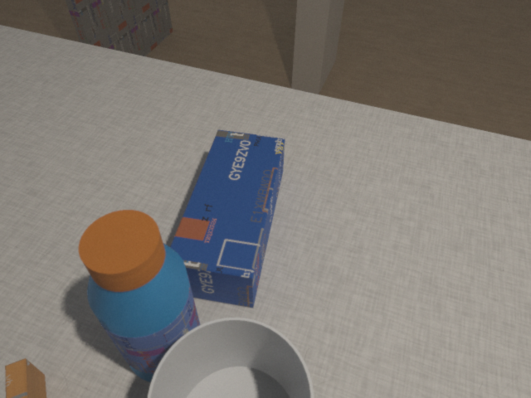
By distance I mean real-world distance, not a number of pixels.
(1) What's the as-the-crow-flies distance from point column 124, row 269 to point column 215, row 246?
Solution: 0.088 m
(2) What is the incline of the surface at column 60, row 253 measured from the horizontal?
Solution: 0 degrees
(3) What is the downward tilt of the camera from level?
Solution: 49 degrees
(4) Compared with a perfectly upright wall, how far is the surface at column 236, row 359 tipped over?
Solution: 1 degree
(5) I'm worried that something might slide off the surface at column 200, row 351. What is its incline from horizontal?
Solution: 89 degrees
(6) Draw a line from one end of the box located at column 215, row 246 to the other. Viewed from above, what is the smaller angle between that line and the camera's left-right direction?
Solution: 80 degrees
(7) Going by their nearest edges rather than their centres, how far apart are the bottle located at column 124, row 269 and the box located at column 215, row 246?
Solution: 0.009 m
